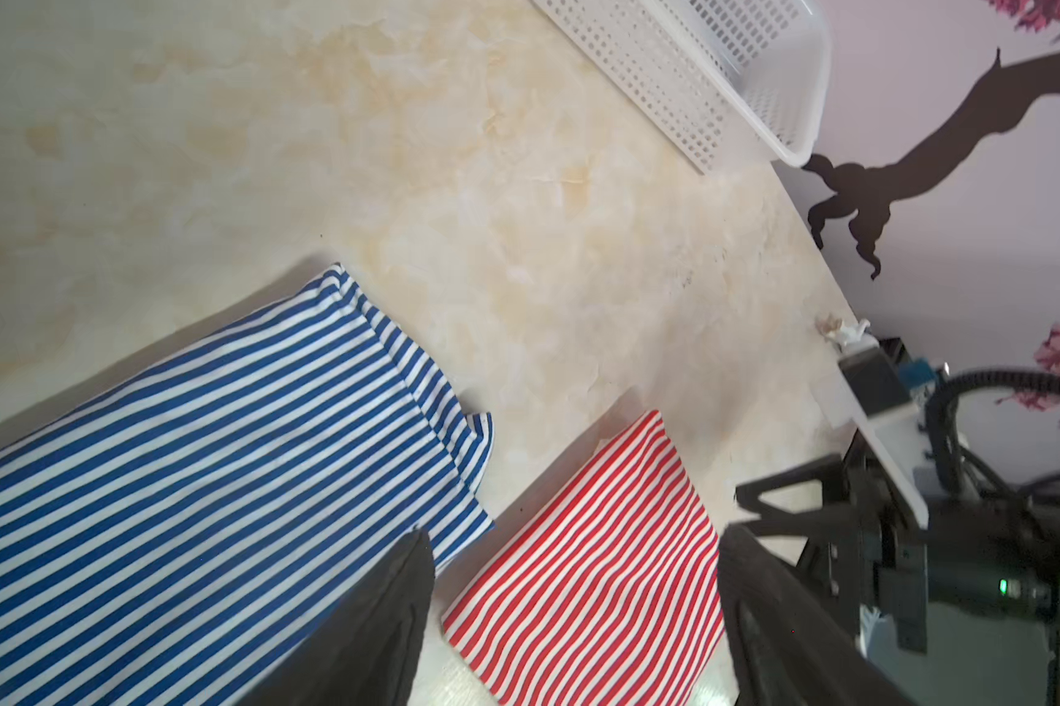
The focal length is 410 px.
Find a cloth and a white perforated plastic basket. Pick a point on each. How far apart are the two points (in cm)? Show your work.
Cloth: pixel (587, 618), depth ≈ 28.7 cm
White perforated plastic basket: pixel (648, 33), depth ≈ 38.8 cm
Offset in the image plane ≈ 45.3 cm
Depth offset = 38.8 - 28.7 = 10.1 cm
Total distance = √(offset in the image plane² + depth offset²) = √(45.3² + 10.1²) = 46.4 cm
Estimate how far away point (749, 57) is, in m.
0.562
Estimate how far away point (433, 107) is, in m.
0.343
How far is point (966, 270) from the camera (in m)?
0.549
